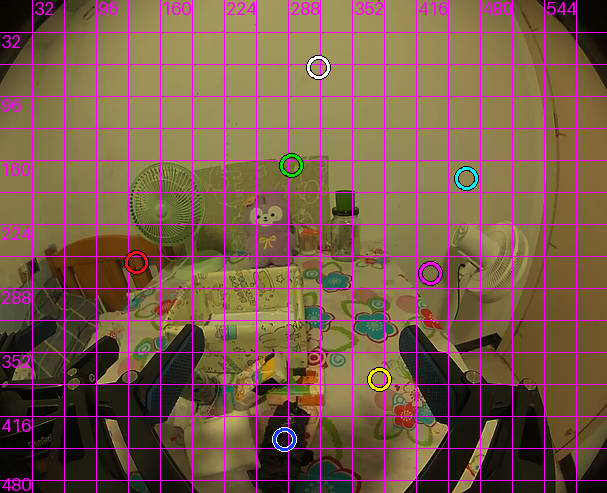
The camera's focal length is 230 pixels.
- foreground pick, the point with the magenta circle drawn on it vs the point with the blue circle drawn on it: the point with the blue circle drawn on it
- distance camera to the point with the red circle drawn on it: 0.742 meters
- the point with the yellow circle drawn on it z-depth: 0.285 meters
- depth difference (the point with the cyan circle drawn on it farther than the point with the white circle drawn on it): 0.132 meters
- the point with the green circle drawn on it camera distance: 0.656 meters
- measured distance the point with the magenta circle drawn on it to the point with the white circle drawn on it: 0.825 meters
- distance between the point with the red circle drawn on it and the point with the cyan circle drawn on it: 1.279 meters
